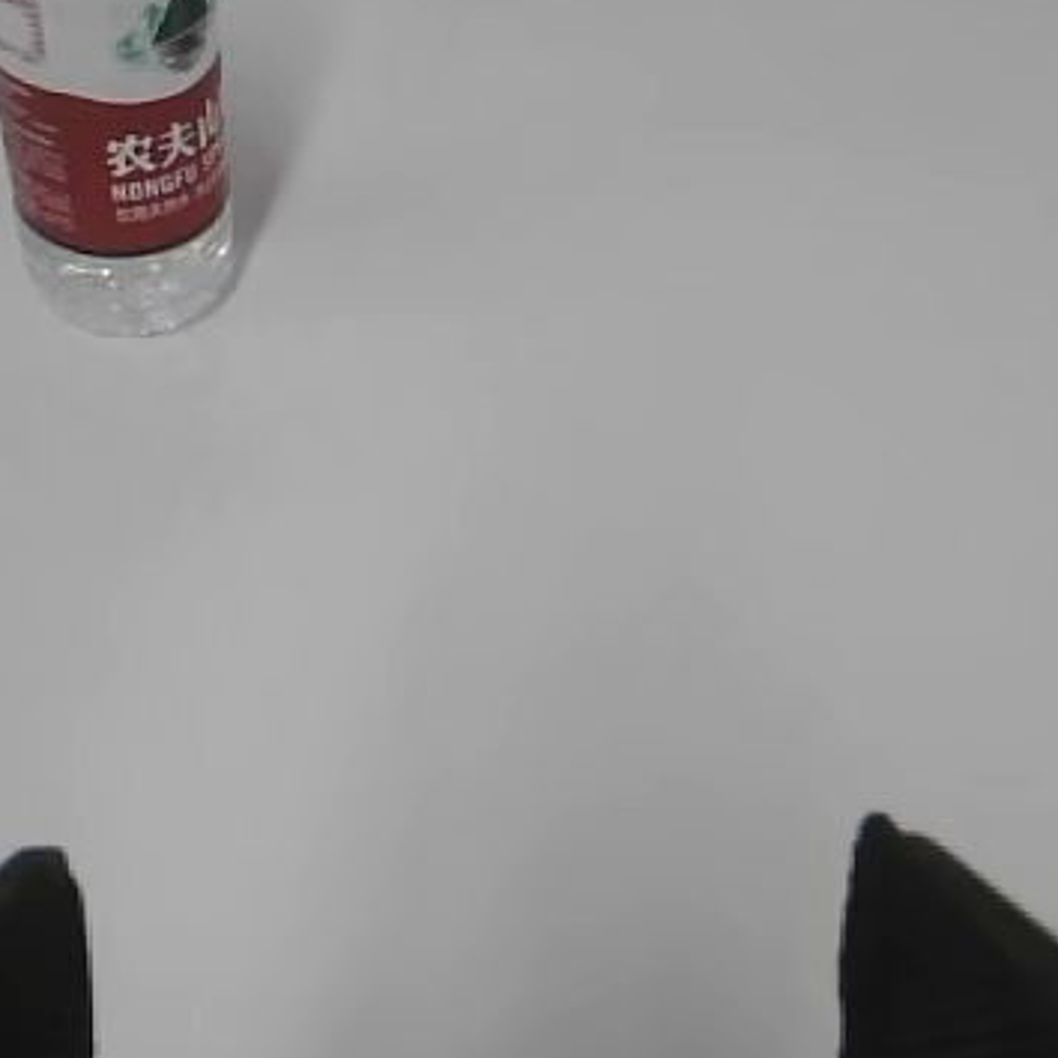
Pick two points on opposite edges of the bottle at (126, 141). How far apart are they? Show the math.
Physical size ≈ 6.0 cm
Opposite edges: (8, 149), (226, 136)
Apparent size = √((226 - 8)² + (149 - 136)²) = 218 px
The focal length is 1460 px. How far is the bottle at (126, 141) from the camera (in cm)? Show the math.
Depth = focal length · physical size / apparent size = 1460 · 6.0 / 218 = 40.2 cm
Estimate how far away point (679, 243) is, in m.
0.51
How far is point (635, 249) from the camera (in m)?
0.50
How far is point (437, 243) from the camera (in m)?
0.50
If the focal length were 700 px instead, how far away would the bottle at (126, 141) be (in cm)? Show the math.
Depth = focal length · physical size / apparent size = 700 · 6.0 / 218 = 19.3 cm
